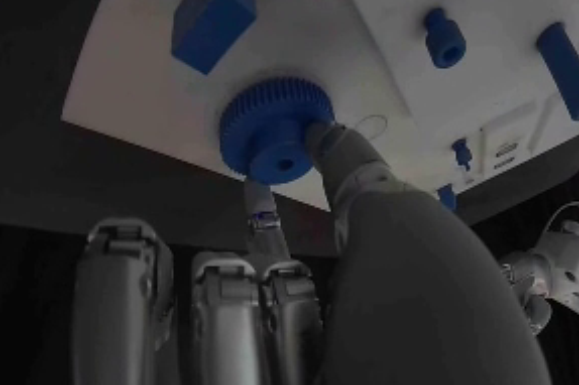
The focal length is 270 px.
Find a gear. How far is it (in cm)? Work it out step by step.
Position in the image: (275, 127)
Opposite edges: (228, 105), (306, 142)
Size in pixels = √((306 - 228)² + (142 - 105)²) = 86 px
Actual size ≈ 3.7 cm
Depth = focal length · actual size / size in pixels = 270 · 3.7 / 86 = 11.6 cm
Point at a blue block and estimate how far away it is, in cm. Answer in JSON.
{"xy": [214, 9], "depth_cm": 5.1}
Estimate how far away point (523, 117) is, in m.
0.18
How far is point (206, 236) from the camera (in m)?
0.26
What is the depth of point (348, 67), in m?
0.12
